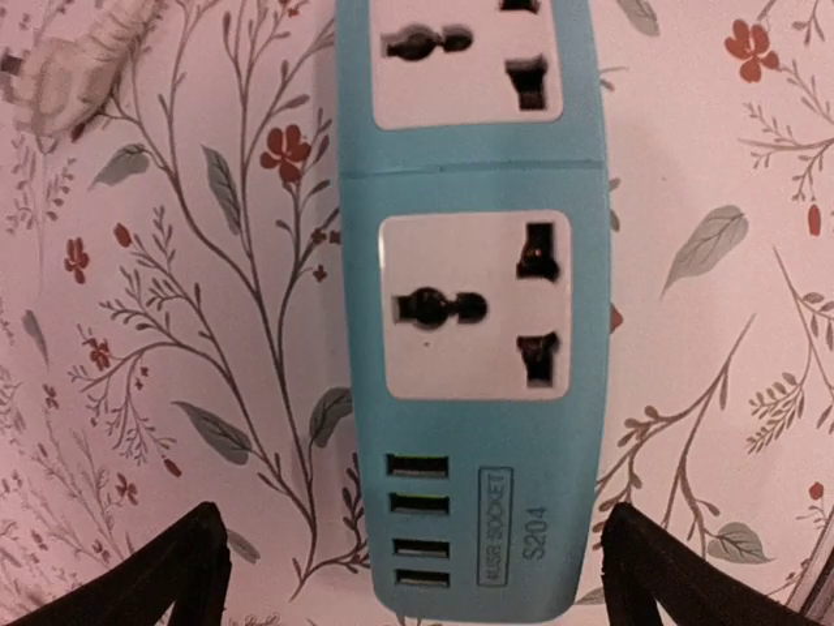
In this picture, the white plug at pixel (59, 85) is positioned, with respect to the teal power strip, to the left.
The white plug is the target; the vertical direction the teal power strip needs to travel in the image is up.
